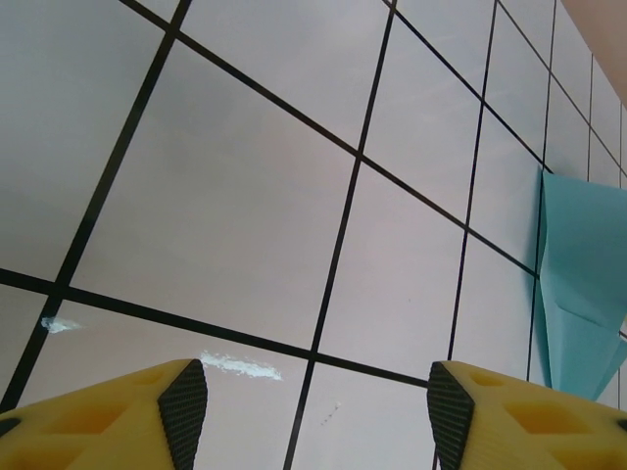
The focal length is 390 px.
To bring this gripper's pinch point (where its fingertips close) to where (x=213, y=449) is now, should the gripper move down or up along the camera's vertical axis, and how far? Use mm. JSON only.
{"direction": "down", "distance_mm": 42}

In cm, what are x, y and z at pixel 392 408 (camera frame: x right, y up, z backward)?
(4.1, -8.7, -19.5)

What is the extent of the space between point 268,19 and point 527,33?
0.279 m

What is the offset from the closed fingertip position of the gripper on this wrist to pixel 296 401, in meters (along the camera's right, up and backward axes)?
(-0.008, -0.035, -0.067)

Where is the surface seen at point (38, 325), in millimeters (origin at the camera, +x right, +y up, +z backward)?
(-79, -26, -111)

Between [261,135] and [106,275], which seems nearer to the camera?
[106,275]

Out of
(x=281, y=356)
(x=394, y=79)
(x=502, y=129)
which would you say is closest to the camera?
(x=281, y=356)

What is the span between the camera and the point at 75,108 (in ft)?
0.401

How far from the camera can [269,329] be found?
157 mm

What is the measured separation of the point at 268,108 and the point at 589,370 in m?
0.336

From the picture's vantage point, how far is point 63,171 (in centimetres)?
11.9

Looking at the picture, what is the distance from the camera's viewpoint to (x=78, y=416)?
2.74 inches

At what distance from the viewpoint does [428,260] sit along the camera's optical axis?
223 millimetres

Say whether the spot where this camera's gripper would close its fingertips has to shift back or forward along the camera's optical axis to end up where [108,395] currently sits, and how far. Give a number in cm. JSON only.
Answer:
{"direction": "back", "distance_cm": 2.1}

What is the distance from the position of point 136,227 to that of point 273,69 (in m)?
0.092

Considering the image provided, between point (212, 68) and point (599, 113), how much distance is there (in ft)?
1.546

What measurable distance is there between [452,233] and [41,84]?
21.4cm

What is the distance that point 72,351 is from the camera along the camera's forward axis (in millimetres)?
115

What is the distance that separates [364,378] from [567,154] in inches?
12.69

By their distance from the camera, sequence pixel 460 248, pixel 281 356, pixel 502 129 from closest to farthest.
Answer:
1. pixel 281 356
2. pixel 460 248
3. pixel 502 129

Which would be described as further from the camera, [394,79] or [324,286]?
[394,79]

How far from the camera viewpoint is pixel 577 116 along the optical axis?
1.295 ft

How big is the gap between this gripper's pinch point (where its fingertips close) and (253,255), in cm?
7.2

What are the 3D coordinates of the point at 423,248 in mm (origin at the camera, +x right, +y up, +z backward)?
(64, -6, -221)

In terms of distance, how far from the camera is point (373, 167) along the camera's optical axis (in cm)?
20.3

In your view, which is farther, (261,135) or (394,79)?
(394,79)

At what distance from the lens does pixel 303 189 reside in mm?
174
